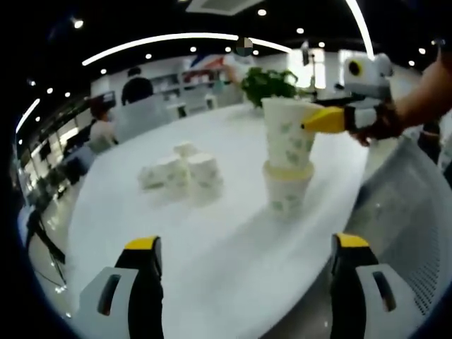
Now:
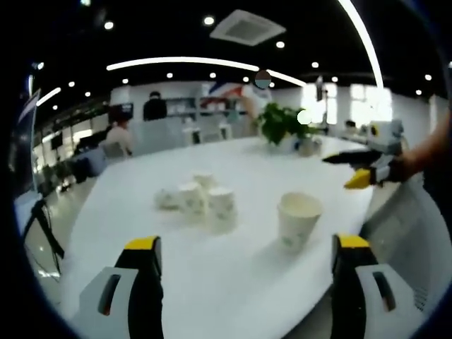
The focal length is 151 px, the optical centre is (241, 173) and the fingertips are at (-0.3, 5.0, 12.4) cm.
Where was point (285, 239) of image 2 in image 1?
[275, 204]
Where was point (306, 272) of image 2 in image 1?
[301, 242]
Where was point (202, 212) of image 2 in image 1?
[185, 183]
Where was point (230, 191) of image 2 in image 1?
[211, 157]
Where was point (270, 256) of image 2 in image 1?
[261, 224]
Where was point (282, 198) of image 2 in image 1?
[268, 159]
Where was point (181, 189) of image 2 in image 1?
[162, 164]
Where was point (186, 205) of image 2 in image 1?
[169, 179]
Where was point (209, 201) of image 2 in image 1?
[190, 171]
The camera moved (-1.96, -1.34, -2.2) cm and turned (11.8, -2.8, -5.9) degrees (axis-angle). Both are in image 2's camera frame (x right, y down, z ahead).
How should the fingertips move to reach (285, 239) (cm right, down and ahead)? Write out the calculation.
In image 1: (275, 204)
Lens distortion: small
Corrected for the turn = (275, 204) rotated by (-11.8, 2.8, 5.9) degrees = (280, 243)
Disparity in x = 280 - 285 = -5 px, too small to triangulate
Estimated depth ≈ 22.0 cm
Right of the camera ≈ 7.1 cm
Down from the camera ≈ 10.7 cm
Offset = (right, down, depth) - fingertips = (7.1, 10.7, 22.0) - (-0.3, 5.0, 12.4) = (7.4, 5.7, 9.6) cm
Between the fingers? no
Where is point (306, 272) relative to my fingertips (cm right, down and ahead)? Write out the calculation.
In image 1: (301, 242)
Lens distortion: too large to triangulate
Estimated depth ≈ 18.6 cm
Right of the camera ≈ 10.4 cm
Down from the camera ≈ 15.8 cm
Offset = (right, down, depth) - fingertips = (10.4, 15.8, 18.6) - (-0.3, 5.0, 12.4) = (10.7, 10.8, 6.2) cm
Between the fingers? no
